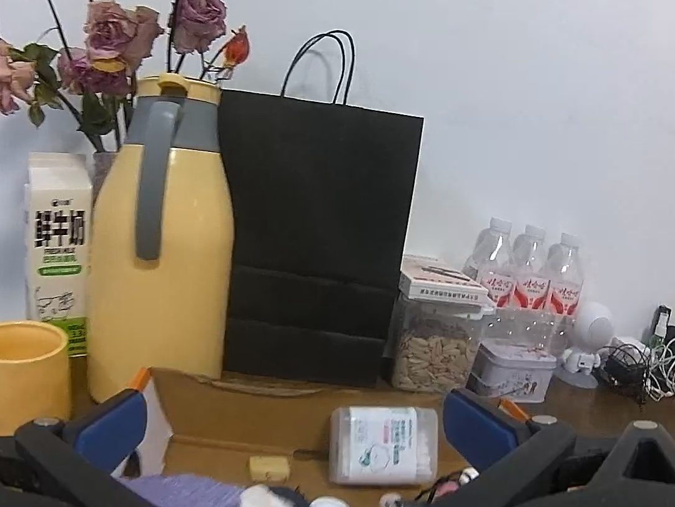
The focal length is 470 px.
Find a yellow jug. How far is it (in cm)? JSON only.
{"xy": [161, 242], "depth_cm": 36.5}
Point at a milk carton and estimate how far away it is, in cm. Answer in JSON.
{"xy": [57, 219], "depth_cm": 45.8}
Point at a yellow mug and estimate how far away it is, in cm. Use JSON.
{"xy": [19, 363], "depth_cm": 32.1}
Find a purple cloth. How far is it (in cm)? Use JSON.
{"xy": [192, 499], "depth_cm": 25.7}
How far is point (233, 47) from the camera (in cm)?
37.9
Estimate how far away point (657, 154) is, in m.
0.616
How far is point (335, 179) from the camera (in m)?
0.518
